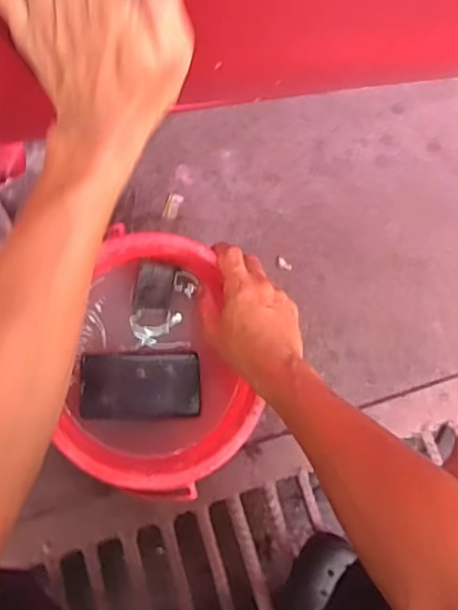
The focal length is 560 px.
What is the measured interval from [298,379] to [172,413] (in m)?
0.18

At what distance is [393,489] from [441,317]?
0.53m

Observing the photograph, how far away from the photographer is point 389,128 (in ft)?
2.96

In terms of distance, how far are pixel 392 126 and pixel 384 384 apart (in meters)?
0.40

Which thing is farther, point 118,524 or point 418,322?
point 418,322

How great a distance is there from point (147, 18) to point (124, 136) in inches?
2.83

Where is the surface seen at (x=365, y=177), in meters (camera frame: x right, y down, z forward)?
(0.213, -0.206, 0.890)

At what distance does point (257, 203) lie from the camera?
0.86 meters

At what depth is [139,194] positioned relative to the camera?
2.739 feet

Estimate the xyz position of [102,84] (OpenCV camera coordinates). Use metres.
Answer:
(-0.074, -0.129, 0.301)

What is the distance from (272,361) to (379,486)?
15.8 cm

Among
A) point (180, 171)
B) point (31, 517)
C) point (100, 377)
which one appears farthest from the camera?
point (180, 171)

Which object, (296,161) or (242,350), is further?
(296,161)

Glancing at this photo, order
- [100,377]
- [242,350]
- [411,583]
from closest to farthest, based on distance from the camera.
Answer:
[411,583] < [242,350] < [100,377]

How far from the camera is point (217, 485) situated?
80.0 centimetres

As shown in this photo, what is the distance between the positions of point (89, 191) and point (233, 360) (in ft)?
0.94

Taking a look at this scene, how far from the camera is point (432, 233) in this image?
910 mm

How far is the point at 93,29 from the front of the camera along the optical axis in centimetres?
27.7

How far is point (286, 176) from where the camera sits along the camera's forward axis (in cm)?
87.6

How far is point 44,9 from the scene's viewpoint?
0.899ft

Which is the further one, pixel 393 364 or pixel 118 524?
pixel 393 364

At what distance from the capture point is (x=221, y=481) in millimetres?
800

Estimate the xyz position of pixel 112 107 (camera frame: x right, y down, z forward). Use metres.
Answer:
(-0.069, -0.117, 0.309)
